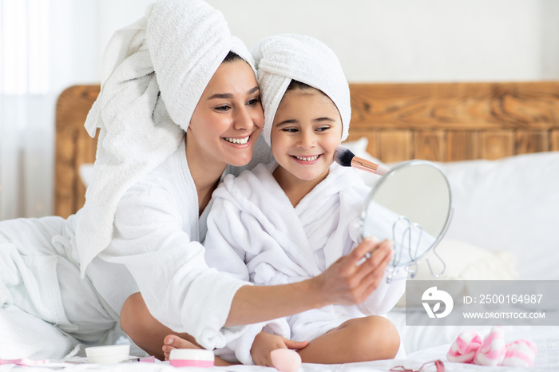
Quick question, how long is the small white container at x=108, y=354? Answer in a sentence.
The real-world length of the small white container at x=108, y=354 comes to approximately 0.07 m.
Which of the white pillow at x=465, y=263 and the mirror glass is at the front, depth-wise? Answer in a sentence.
Depth-wise, of the white pillow at x=465, y=263 and the mirror glass, the nearer is the mirror glass.
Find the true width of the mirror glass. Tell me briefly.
The true width of the mirror glass is 0.17 m.
